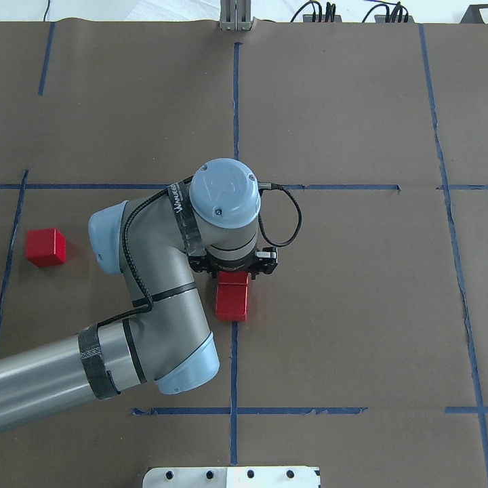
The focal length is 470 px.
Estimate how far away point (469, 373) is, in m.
0.783
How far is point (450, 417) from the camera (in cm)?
75.5
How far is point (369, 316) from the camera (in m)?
0.816
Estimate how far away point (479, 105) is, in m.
0.971
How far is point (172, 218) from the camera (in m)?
0.521
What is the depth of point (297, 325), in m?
0.803
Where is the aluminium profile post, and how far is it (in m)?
(235, 15), 0.993 m
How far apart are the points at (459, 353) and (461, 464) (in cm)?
17.0
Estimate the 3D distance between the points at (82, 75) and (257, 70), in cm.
36.4
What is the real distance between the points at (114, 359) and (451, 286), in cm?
59.9
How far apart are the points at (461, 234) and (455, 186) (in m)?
0.099
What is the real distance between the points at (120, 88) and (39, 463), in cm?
70.6
